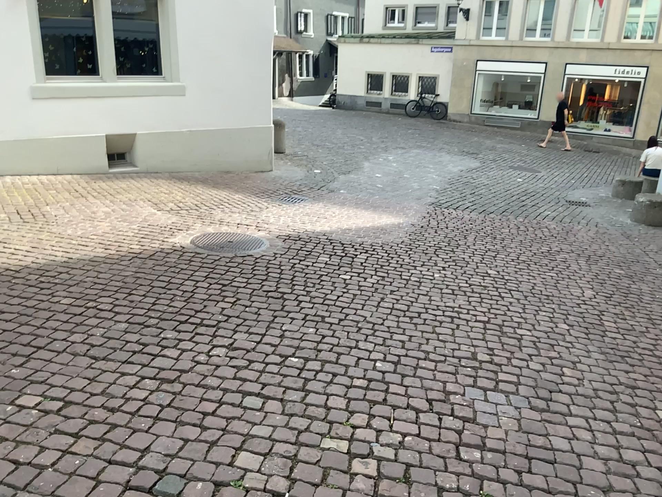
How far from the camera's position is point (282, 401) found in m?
2.57

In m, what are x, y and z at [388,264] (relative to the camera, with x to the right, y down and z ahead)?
(0.55, 0.13, 4.80)

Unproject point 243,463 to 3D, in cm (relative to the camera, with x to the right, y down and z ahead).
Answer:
(-32, 82, 211)

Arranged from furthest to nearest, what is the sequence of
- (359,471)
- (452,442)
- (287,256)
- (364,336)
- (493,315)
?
(287,256), (493,315), (364,336), (452,442), (359,471)

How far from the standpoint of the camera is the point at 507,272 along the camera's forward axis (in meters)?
4.89

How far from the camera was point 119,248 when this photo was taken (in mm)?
4660

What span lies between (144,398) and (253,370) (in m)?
0.57

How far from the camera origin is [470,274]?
4.72 meters

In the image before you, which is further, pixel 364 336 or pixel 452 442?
pixel 364 336

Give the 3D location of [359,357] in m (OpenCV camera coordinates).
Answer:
(0.19, 0.60, 3.06)

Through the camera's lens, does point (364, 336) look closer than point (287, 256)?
Yes

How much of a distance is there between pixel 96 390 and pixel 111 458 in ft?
1.70

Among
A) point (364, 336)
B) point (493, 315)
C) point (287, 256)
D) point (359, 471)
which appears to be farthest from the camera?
point (287, 256)

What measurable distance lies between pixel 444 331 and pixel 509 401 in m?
0.81

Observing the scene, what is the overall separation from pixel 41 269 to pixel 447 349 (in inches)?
115

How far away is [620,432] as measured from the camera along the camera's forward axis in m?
2.58

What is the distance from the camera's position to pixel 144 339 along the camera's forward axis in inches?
120

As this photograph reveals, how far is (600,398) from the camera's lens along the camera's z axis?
9.37ft

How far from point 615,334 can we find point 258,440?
2.71 meters

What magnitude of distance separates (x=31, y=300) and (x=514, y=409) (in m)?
2.89

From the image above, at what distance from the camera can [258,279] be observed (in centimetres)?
415

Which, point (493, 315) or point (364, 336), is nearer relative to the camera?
point (364, 336)

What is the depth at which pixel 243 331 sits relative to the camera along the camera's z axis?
3.25m
